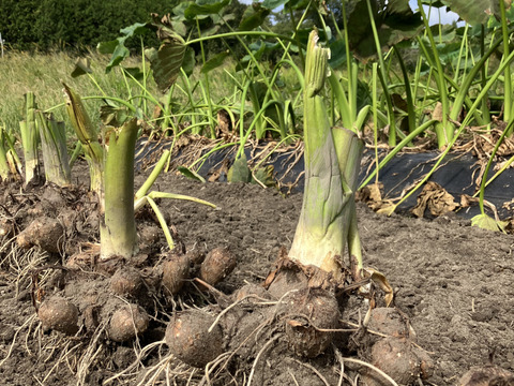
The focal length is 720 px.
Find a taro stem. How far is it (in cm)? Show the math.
Pixel: (323, 175)
Endpoints: (315, 31), (328, 271)
Size in pixels = √((328 - 315)² + (271 - 31)²) = 240 px
True size ≈ 24.9 cm
Depth = focal length · true size / size in pixels = 720 · 24.9 / 240 = 74.7 cm
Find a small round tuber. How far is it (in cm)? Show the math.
Pixel: (194, 338)
Endpoints: (174, 318), (214, 358)
Size in pixels = √((214 - 174)² + (358 - 318)²) = 57 px
True size ≈ 5.5 cm
Depth = focal length · true size / size in pixels = 720 · 5.5 / 57 = 69.5 cm
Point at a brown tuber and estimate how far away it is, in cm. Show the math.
Pixel: (311, 321)
Endpoints: (307, 357), (314, 290)
Size in pixels = √((314 - 307)² + (357 - 290)²) = 67 px
True size ≈ 6.4 cm
Depth = focal length · true size / size in pixels = 720 · 6.4 / 67 = 68.8 cm
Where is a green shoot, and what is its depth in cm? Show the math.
Pixel: (54, 150)
Endpoints: (47, 114), (61, 186)
Size in pixels = √((61 - 47)² + (186 - 114)²) = 73 px
True size ≈ 11.6 cm
Depth = focal length · true size / size in pixels = 720 · 11.6 / 73 = 114.4 cm
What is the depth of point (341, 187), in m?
0.75
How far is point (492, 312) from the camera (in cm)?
83.2
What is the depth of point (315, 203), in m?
0.76
